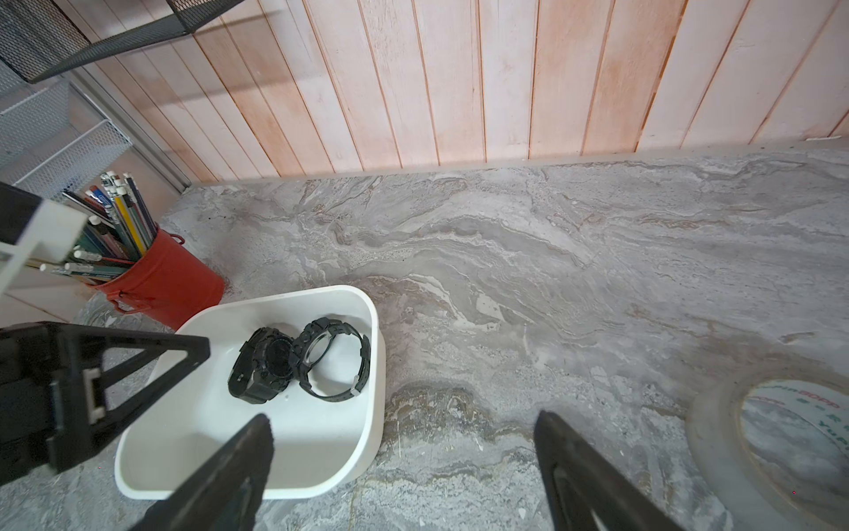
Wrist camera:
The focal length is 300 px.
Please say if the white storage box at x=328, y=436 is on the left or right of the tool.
Should be left.
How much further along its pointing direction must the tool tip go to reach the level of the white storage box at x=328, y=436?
Approximately 12.5 cm.
